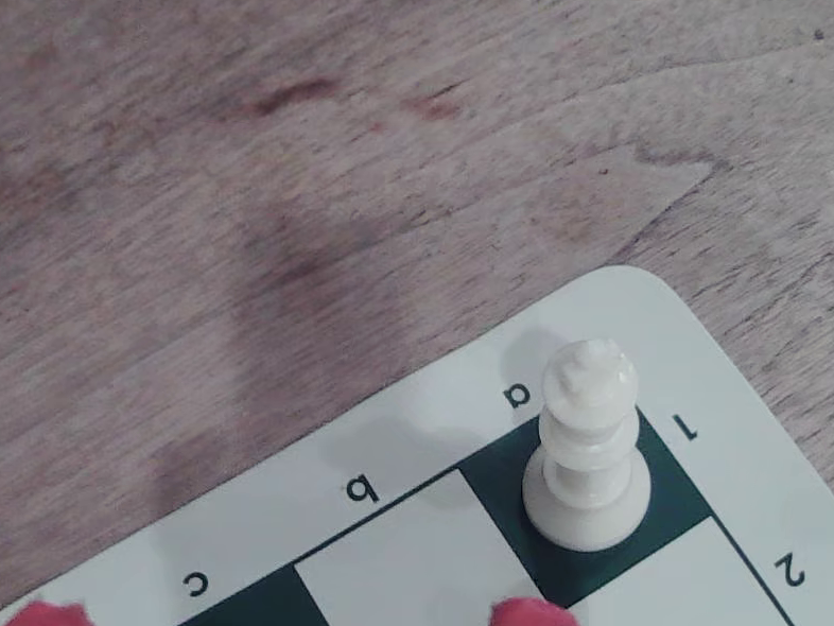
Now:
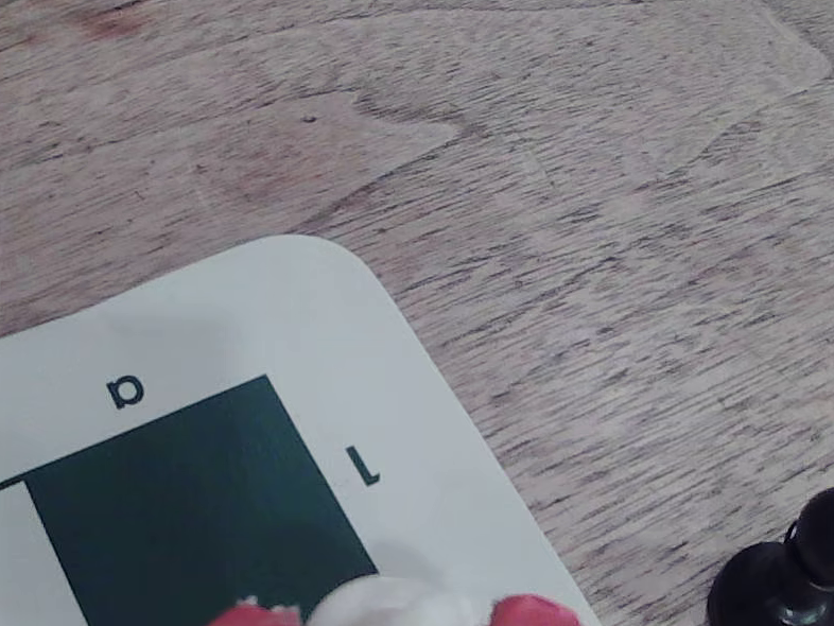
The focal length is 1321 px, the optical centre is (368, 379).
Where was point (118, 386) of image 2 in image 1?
[511, 392]
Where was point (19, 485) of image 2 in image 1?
[455, 471]
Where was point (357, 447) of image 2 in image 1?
[679, 414]
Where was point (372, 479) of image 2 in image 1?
[693, 435]
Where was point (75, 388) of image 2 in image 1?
[481, 398]
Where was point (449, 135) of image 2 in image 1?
[704, 171]
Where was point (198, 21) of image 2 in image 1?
[503, 98]
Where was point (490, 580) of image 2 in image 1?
[776, 495]
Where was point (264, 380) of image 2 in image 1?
hidden
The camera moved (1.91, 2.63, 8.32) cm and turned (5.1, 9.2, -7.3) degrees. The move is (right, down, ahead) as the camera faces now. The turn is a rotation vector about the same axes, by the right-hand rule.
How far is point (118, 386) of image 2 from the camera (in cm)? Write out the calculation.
In image 1: (511, 392)
Lens distortion: small
With the camera's turn undone = (511, 392) rotated by (-5.1, -9.2, 7.3) degrees = (289, 514)
Shift in x = 289 − 118 = 171 px
Pixels from centre = 289 − 368 = -79 px
Depth = (focal length × move right − pixels from centre × move ahead) ÷ shift = (1321 × 1.91 − (-79) × 8.32) ÷ 171 = (2523.11 − (-657.28)) ÷ 171 = 3180.39 ÷ 171 = 18.6 cm
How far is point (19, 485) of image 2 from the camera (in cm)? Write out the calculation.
In image 1: (455, 471)
Lens distortion: too large to triangulate
Estimated depth ≈ 17.5 cm
